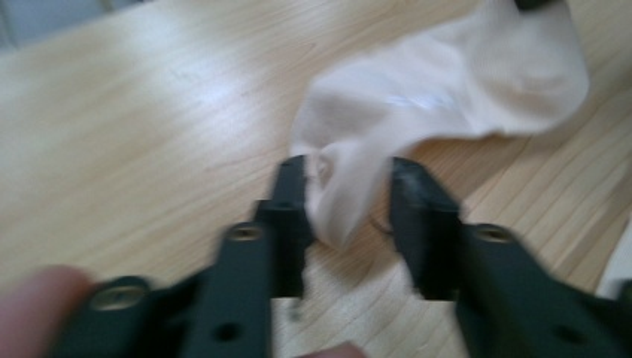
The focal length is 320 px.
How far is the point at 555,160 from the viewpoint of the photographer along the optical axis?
16.9 cm

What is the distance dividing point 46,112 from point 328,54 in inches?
7.77

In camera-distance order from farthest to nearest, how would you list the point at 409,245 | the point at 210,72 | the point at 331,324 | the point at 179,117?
1. the point at 210,72
2. the point at 179,117
3. the point at 331,324
4. the point at 409,245

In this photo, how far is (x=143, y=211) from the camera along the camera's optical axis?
6.38 inches

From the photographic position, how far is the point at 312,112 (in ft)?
0.565

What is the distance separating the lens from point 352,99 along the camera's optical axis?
0.166 meters

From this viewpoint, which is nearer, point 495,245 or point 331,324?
point 495,245

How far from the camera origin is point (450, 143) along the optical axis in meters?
0.180

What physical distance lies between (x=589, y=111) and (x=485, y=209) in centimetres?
10.5

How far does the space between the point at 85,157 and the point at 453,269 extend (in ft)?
0.667

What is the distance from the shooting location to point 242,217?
157mm

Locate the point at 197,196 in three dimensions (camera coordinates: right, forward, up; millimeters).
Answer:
(-61, 166, -9)

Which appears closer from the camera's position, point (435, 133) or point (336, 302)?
point (336, 302)

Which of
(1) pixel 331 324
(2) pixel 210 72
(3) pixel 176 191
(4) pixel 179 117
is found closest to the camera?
(1) pixel 331 324

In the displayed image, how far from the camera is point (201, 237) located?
151 mm

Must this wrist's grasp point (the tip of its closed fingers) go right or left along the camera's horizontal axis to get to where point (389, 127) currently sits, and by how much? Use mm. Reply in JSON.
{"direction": "right", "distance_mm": 25}

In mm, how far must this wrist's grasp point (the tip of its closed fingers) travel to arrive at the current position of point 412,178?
30

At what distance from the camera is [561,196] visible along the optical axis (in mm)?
156

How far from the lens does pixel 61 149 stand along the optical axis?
0.192 meters

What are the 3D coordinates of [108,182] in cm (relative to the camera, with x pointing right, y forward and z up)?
(-11.3, 17.4, -0.2)

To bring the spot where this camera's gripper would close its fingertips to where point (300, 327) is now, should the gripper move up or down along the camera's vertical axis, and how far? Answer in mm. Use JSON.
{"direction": "down", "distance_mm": 50}

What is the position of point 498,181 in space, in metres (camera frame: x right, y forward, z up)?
(0.092, 0.163, -0.001)

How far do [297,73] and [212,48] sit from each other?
3.11 inches

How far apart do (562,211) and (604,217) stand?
1.7 cm

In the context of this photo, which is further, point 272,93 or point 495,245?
point 272,93

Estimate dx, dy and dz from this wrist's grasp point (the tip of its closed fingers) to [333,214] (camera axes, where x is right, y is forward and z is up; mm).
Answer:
(-3, 14, -6)

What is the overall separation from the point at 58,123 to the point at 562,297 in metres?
0.265
